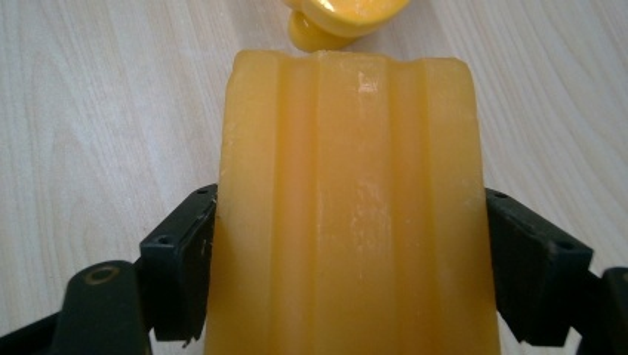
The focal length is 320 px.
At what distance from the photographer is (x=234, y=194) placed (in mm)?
78

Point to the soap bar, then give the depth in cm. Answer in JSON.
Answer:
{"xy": [356, 215], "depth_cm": 7.7}

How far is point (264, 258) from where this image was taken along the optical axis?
0.248ft

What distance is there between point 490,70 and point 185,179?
7.55 inches

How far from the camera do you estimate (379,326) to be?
0.237 ft

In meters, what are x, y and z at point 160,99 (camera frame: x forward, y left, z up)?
(0.172, 0.082, 0.041)

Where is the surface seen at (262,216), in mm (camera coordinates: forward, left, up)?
(77, 12, -10)

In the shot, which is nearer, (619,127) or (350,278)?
(350,278)

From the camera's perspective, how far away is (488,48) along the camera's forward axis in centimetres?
20.1

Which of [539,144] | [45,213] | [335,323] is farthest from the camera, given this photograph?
[539,144]

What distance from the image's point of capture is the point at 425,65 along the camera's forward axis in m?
0.09

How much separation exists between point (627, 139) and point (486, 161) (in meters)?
0.10

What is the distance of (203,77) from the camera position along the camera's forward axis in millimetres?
176

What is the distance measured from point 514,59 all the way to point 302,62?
179 millimetres

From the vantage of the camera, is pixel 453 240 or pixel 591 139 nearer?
pixel 453 240

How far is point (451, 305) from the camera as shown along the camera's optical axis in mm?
74

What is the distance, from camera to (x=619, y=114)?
0.670 ft
